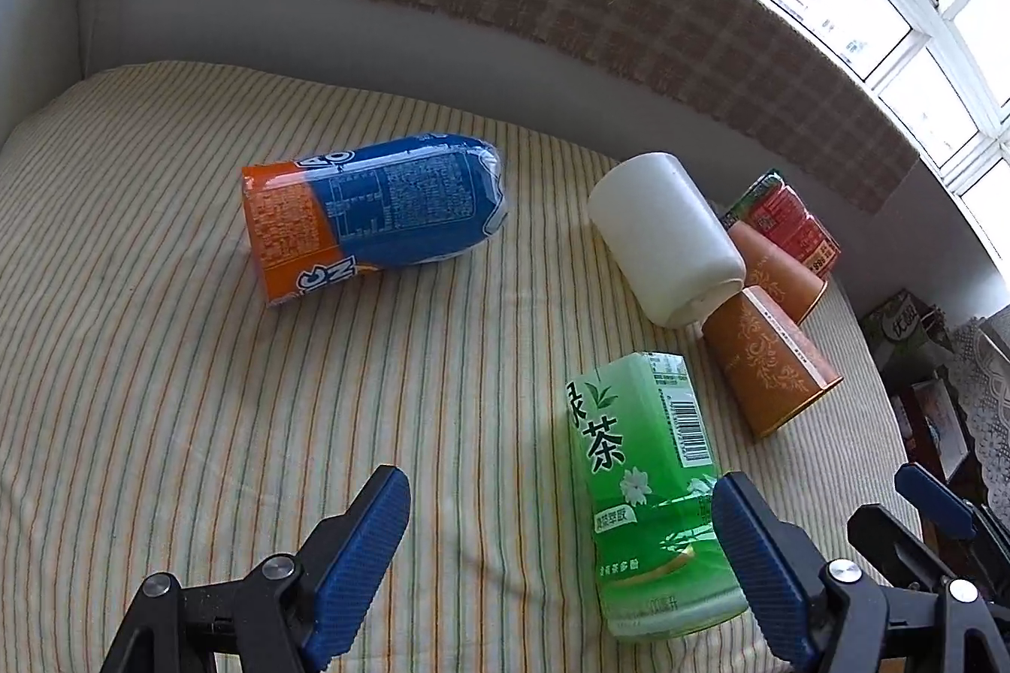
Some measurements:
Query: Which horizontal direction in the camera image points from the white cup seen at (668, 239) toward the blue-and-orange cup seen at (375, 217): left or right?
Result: left
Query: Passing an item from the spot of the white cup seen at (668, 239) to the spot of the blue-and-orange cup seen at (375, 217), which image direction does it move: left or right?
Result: left
